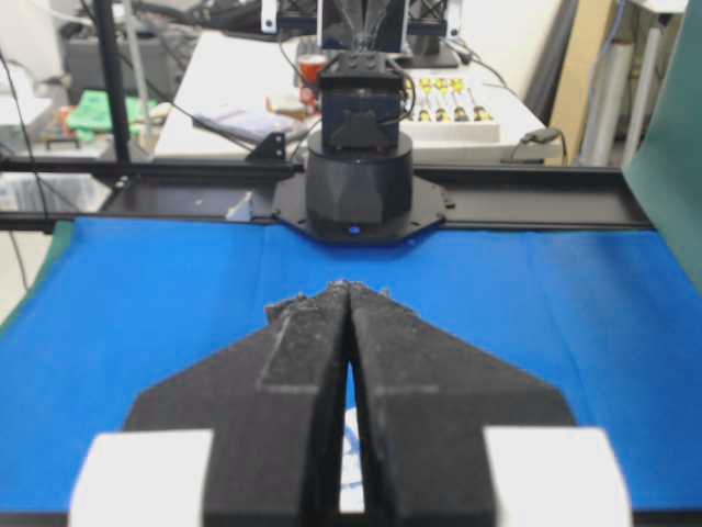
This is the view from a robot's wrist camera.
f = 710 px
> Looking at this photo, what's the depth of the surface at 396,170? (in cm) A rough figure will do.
The surface at 396,170 sits about 72 cm away.
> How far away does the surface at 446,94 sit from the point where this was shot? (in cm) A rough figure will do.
The camera is 128 cm from the surface at 446,94.
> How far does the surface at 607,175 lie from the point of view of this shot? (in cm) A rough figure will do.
88 cm.
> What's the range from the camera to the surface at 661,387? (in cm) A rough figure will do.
The surface at 661,387 sits about 53 cm away.
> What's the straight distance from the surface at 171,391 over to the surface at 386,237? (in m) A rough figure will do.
~0.62 m
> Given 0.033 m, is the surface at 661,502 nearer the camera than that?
no
